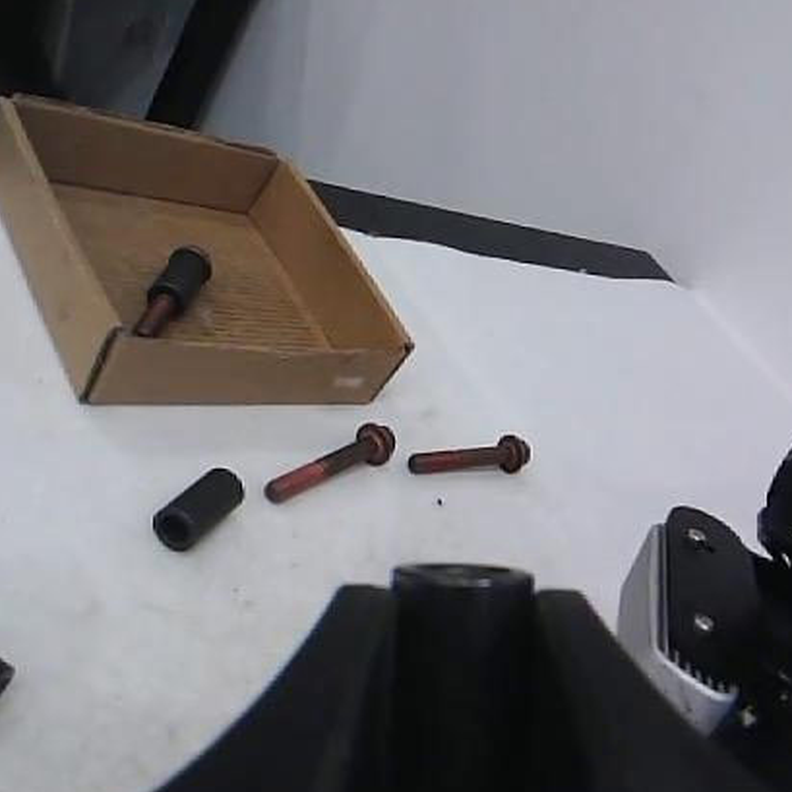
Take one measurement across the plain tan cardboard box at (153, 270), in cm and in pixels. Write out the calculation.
Real size ≈ 17.7 cm
Endpoints: (10, 238), (403, 327)
Apparent size = √((403 - 10)² + (327 - 238)²) = 403 px
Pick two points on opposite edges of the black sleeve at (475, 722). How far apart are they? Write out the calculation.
Real size ≈ 1.6 cm
Endpoints: (392, 721), (529, 724)
Apparent size = √((529 - 392)² + (724 - 721)²) = 137 px
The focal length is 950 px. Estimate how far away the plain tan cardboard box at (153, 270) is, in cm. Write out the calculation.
Depth = focal length · real size / apparent size = 950 · 17.7 / 403 = 41.7 cm
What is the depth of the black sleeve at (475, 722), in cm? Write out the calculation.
Depth = focal length · real size / apparent size = 950 · 1.6 / 137 = 11.1 cm
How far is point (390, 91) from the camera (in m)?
1.19
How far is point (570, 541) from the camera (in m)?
0.48
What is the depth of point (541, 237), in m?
0.79
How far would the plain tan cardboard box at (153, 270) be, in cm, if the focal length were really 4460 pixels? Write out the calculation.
Depth = focal length · real size / apparent size = 4460 · 17.7 / 403 = 195.9 cm
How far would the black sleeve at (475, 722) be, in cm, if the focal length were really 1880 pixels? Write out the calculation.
Depth = focal length · real size / apparent size = 1880 · 1.6 / 137 = 22.0 cm
